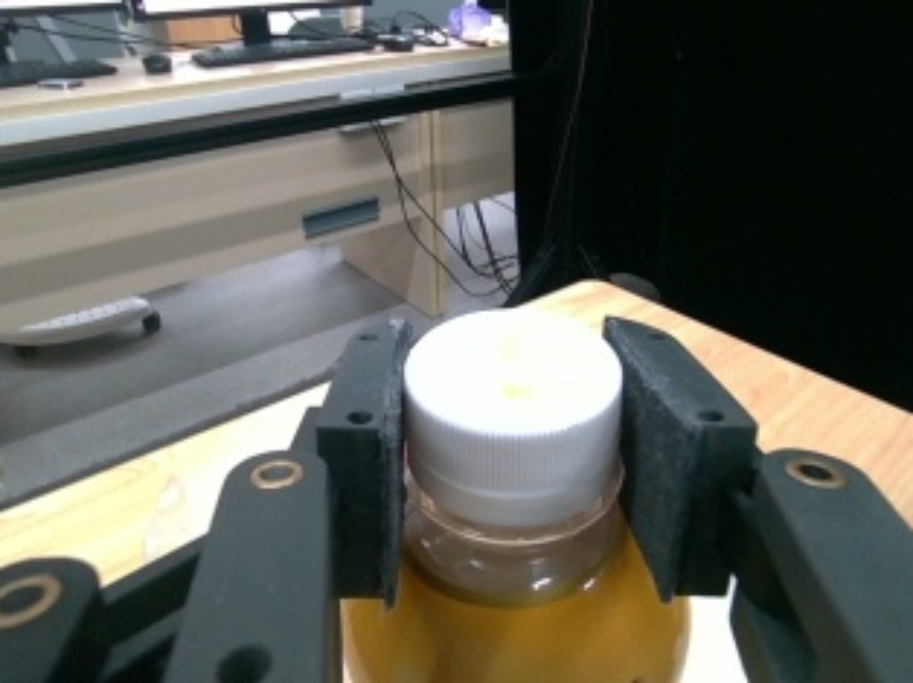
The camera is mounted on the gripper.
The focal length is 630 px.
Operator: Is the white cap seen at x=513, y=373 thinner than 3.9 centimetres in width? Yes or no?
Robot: yes
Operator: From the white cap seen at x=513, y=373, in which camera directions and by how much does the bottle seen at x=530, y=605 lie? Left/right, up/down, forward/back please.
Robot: 0.2 centimetres right; 3.1 centimetres down; 0.4 centimetres back
